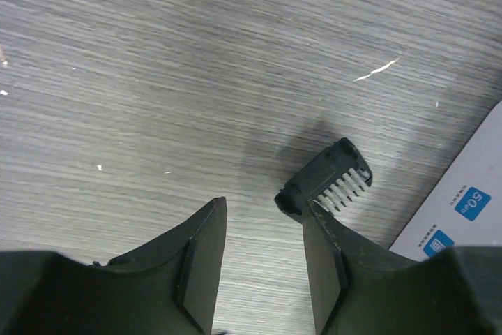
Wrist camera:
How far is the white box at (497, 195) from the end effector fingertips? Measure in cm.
About 11 cm.
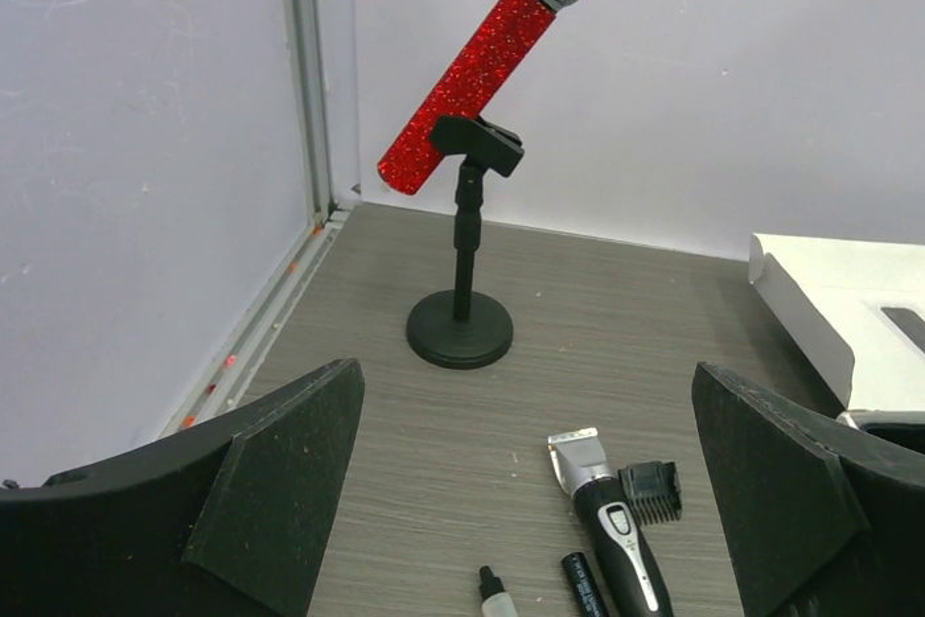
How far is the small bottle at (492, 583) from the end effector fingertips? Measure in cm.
About 30 cm.
